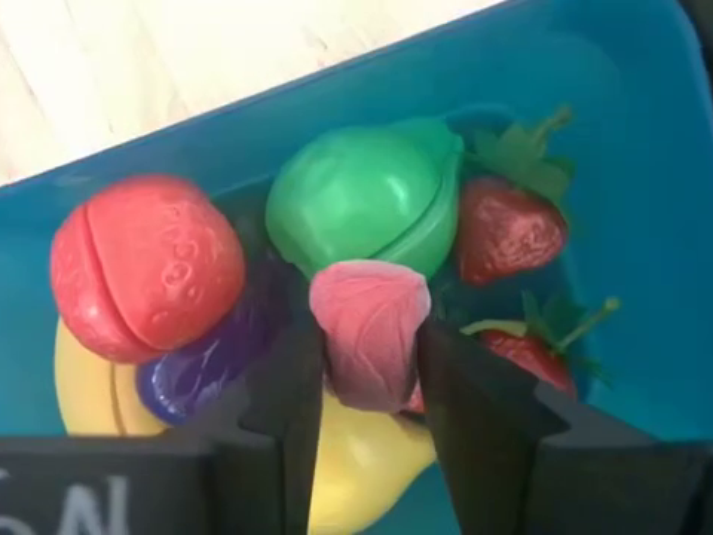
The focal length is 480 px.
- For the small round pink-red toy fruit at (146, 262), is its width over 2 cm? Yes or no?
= Yes.
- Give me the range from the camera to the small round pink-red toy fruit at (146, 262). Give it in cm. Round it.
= 10
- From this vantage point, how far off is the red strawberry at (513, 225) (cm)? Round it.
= 13
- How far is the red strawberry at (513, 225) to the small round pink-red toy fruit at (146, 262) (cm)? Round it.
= 10
